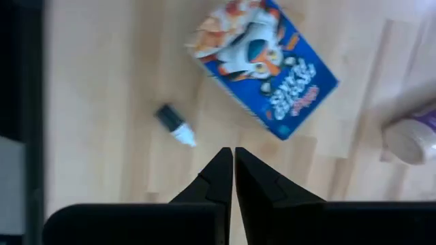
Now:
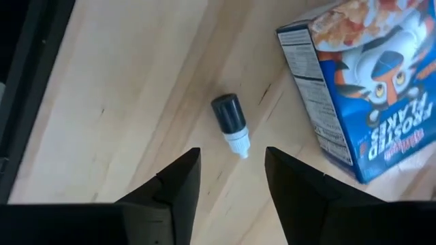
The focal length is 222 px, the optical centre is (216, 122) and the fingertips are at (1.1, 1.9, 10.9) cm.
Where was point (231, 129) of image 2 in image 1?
[173, 128]
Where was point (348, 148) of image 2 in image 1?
[258, 116]
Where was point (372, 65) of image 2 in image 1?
[243, 54]
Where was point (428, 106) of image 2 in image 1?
[310, 67]
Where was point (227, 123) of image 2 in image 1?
[169, 124]
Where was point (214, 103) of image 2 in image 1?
[157, 113]
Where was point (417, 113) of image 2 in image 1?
[303, 75]
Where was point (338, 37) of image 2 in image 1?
[208, 45]
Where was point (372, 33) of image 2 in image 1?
[232, 33]
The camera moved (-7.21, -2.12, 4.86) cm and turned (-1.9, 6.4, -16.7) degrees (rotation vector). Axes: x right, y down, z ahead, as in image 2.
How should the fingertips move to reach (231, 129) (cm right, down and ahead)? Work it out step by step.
Same point in image 1: (173, 128)
Lens distortion: small
With the camera's turn undone = (173, 128) rotated by (1.9, -6.4, 16.7) degrees = (148, 104)
Disparity in x = 148 - 231 = -83 px
Pixels from centre = 148 - 216 = -68 px
Depth = (focal length × move right - pixels from centre × move ahead) / disparity = (222 × (-7.21) - (-68) × 4.86) / (-83) = (-1600.62 - (-330.48)) / (-83) = -1270.14 / (-83) = 15.3 cm
Right of the camera = (x - centre x) × depth / focal length = (231 - 216) × 15.3 / 222 = 1.0 cm
Down from the camera = (y - centre y) × depth / focal length = (129 - 122) × 15.3 / 222 = 0.5 cm
From the fingertips = (right, down, depth) - fingertips = (1.0, 0.5, 15.3) - (1.1, 1.9, 10.9) = (-0.1, -1.4, 4.4) cm
Is that point where the fingertips would close? no
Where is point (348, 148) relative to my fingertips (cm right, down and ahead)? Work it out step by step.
Same point in image 1: (258, 116)
Lens distortion: small
With the camera's turn undone = (258, 116) rotated by (1.9, -6.4, 16.7) degrees = (234, 117)
Disparity in x = 234 - 348 = -114 px
Pixels from centre = 234 - 216 = 18 px
Depth = (focal length × move right - pixels from centre × move ahead) / disparity = (222 × (-7.21) - 18 × 4.86) / (-114) = (-1600.62 - 87.48) / (-114) = -1688.1 / (-114) = 14.8 cm
Right of the camera = (x - centre x) × depth / focal length = (348 - 216) × 14.8 / 222 = 8.8 cm
Down from the camera = (y - centre y) × depth / focal length = (148 - 122) × 14.8 / 222 = 1.7 cm
From the fingertips = (right, down, depth) - fingertips = (8.8, 1.7, 14.8) - (1.1, 1.9, 10.9) = (7.7, -0.2, 3.9) cm
Is that point where the fingertips would close? no
